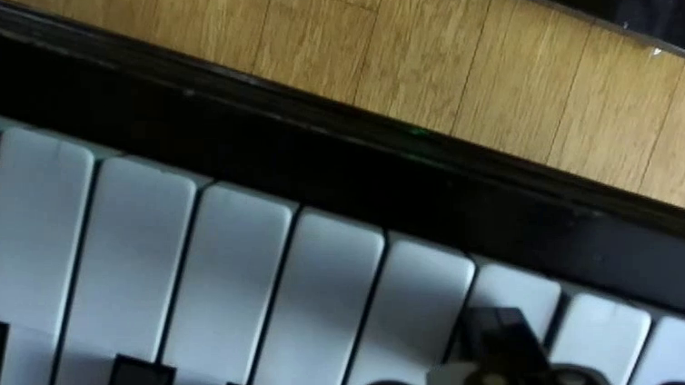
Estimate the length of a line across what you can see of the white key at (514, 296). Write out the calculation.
True span ~ 2.2 cm
Edge pixels: (475, 282), (555, 311)
Apparent span = sqrt((555 - 475)**2 + (311 - 282)**2) = 85 px
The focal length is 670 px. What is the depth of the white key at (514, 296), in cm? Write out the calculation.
Depth = focal length * true span / apparent span = 670 * 2.2 / 85 = 17.3 cm
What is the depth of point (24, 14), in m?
0.18
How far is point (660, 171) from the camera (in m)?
0.92
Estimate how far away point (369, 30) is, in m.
0.88
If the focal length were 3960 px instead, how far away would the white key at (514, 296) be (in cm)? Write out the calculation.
Depth = focal length * true span / apparent span = 3960 * 2.2 / 85 = 102.5 cm
